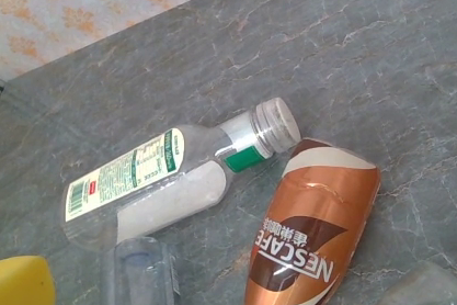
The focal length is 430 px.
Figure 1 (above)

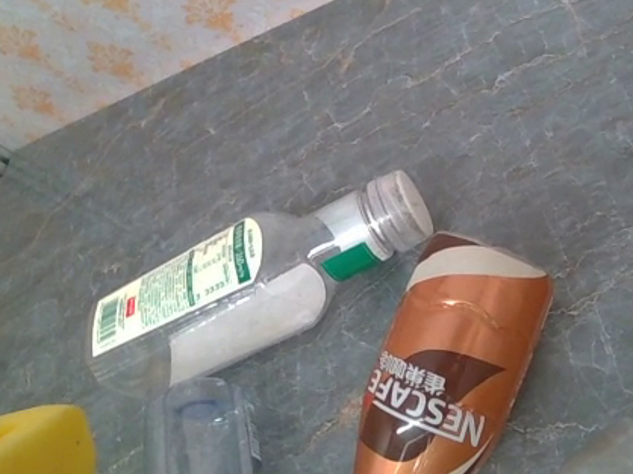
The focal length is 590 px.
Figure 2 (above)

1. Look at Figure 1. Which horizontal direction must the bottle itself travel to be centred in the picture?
Left.
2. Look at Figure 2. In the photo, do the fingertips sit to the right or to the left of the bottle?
Left.
